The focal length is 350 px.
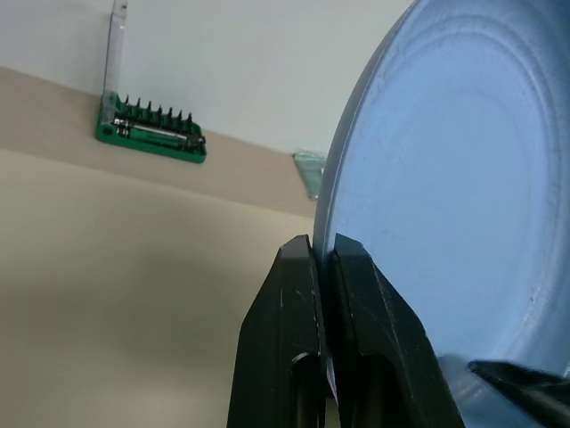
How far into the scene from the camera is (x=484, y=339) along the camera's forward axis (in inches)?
6.81

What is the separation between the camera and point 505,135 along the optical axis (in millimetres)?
157

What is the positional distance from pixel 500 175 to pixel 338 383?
14.0 cm

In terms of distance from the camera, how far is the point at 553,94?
0.17 meters

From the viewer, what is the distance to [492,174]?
156 mm

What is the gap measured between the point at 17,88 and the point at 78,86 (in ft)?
0.27

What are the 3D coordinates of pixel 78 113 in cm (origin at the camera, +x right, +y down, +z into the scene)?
(-28.6, -14.3, 48.4)

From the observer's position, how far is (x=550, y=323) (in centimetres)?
18.7

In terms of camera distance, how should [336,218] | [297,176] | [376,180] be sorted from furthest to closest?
1. [297,176]
2. [376,180]
3. [336,218]

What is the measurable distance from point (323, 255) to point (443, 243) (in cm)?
8.2

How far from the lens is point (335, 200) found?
8.2cm

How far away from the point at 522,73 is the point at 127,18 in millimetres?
506

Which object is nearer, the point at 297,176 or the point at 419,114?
the point at 419,114

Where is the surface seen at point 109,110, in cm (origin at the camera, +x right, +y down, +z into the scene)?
(-24.4, -14.8, 48.4)

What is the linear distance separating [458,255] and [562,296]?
0.09 metres

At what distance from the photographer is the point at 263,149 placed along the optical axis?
67.2 centimetres

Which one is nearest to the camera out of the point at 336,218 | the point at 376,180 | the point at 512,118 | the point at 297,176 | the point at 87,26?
the point at 336,218

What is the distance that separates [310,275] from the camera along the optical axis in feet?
0.24

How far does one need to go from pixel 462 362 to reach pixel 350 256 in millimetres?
122

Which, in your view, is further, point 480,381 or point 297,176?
point 297,176

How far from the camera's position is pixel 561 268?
7.54 inches

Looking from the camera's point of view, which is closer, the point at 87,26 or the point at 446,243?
the point at 446,243

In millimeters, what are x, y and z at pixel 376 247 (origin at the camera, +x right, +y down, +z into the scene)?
(31, 11, 121)
